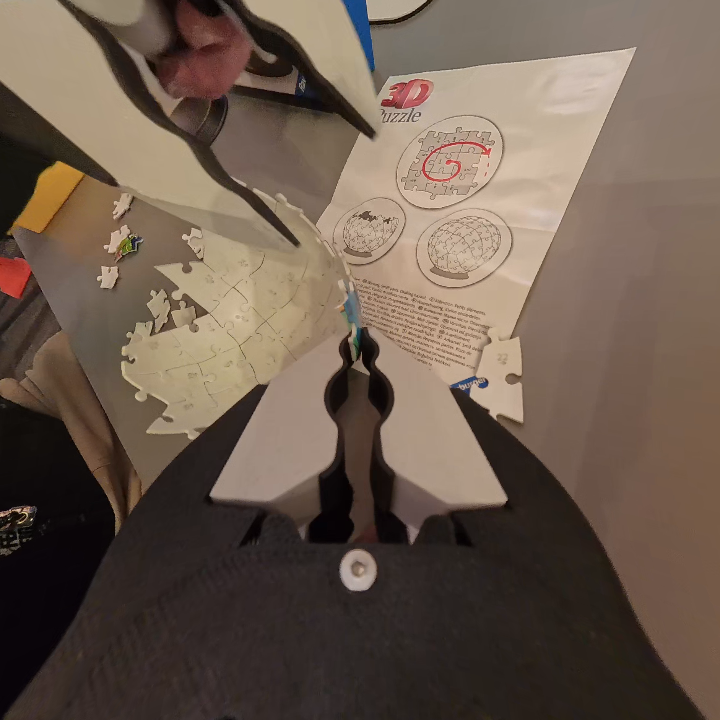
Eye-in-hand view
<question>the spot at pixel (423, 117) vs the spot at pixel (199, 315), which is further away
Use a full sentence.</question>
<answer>Of the spot at pixel (423, 117) and the spot at pixel (199, 315), the camera is farther from the spot at pixel (199, 315).</answer>
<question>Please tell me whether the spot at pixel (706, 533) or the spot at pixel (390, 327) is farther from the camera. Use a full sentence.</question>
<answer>As for the spot at pixel (706, 533) and the spot at pixel (390, 327), the farther away is the spot at pixel (390, 327).</answer>
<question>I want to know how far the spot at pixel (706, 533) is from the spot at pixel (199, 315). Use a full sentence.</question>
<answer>The estimated distance from the spot at pixel (199, 315) to the spot at pixel (706, 533) is 32.1 cm.</answer>
